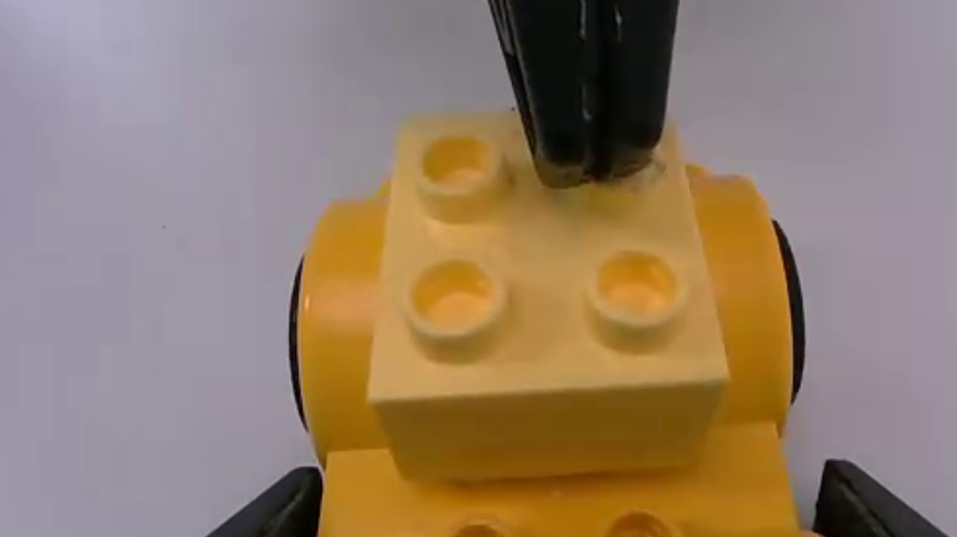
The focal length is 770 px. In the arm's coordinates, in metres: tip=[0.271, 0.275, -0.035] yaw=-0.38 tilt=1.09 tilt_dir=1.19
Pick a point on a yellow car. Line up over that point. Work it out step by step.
Yellow car: at (348, 319)
Going straight down, the gripper lands at: (576, 510)
Error right in the picture: about -0.024 m
Error up in the picture: about 0.013 m
Picture right, in the arm's axes = (cos(yaw), sin(yaw)) = (cos(-0.38), sin(-0.38)) = (0.929, -0.371)
Picture up, in the arm's axes = (-sin(yaw), cos(yaw)) = (0.371, 0.929)
Move = error right * picture right + error up * picture up = -0.024 * (0.929, -0.371) + 0.013 * (0.371, 0.929) = (-0.017, 0.021) m
Goal = tip + move = (0.271, 0.275) + (-0.017, 0.021) = (0.254, 0.296) m
Distance to move = sqrt((-0.017)^2 + 0.021^2) = 0.027 m
Lined up to begin with (within 0.02 m)? 0.027 >= 0.02, so no
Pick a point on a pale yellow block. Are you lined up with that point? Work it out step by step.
Pale yellow block: at (547, 338)
Going straight down, the gripper lands at: (576, 510)
Error right in the picture: about -0.002 m
Error up in the picture: about 0.005 m
Picture right, in the arm's axes = (cos(yaw), sin(yaw)) = (cos(-0.38), sin(-0.38)) = (0.929, -0.371)
Picture up, in the arm's axes = (-sin(yaw), cos(yaw)) = (0.371, 0.929)
Move = error right * picture right + error up * picture up = -0.002 * (0.929, -0.371) + 0.005 * (0.371, 0.929) = (0.000, 0.005) m
Goal = tip + move = (0.271, 0.275) + (0.000, 0.005) = (0.271, 0.280) m
Distance to move = sqrt(0.000^2 + 0.005^2) = 0.005 m
Lined up (within 0.02 m)? 0.005 < 0.02, so yes
